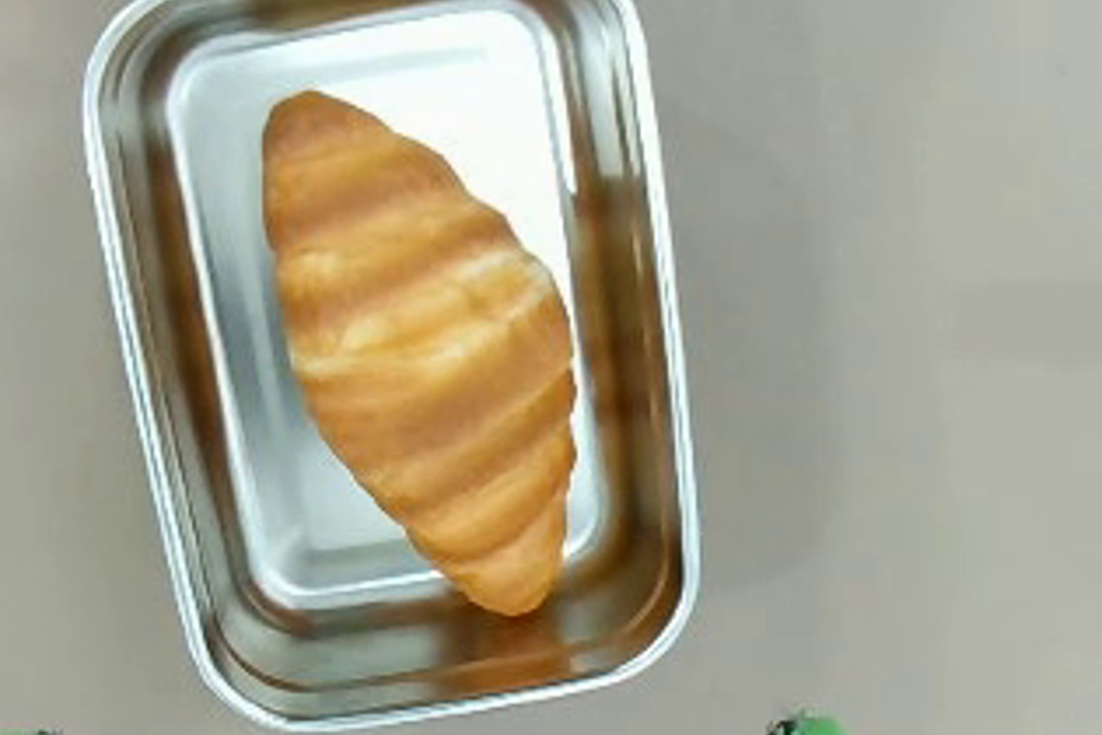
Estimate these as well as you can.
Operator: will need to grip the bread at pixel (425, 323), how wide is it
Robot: Approx. 66 mm.
